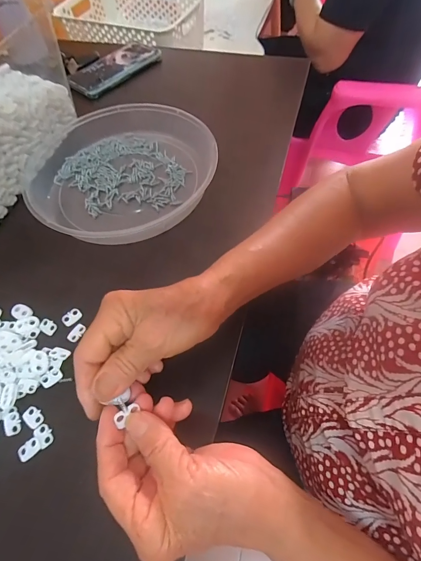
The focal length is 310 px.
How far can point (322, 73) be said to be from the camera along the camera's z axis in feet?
2.592

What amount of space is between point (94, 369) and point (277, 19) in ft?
5.368

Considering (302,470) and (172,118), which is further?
(172,118)

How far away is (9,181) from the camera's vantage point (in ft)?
1.304

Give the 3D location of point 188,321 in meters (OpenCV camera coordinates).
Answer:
(-0.015, 0.028, 0.217)

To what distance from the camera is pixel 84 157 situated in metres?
0.451

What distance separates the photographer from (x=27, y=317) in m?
0.322

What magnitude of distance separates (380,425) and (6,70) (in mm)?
640

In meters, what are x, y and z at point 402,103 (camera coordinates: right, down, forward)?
(0.426, -0.392, 0.697)

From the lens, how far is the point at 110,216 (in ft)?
1.287

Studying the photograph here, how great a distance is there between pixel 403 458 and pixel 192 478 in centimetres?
14.4

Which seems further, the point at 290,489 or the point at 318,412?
the point at 318,412

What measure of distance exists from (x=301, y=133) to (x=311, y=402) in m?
0.826

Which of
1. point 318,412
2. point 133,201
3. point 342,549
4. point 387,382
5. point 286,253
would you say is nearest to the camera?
point 342,549

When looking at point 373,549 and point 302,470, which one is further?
point 302,470

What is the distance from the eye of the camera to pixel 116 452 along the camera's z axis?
0.203 m

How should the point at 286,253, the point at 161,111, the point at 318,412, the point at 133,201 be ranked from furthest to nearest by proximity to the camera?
the point at 161,111, the point at 133,201, the point at 318,412, the point at 286,253

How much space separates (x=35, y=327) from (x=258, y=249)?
0.237 metres

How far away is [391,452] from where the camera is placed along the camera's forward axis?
8.84 inches

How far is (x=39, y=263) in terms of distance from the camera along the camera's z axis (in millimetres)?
356

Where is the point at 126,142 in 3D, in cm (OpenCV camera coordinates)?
(-12.3, -20.2, 46.1)

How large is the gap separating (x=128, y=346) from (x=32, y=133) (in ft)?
1.145

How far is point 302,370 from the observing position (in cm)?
36.3
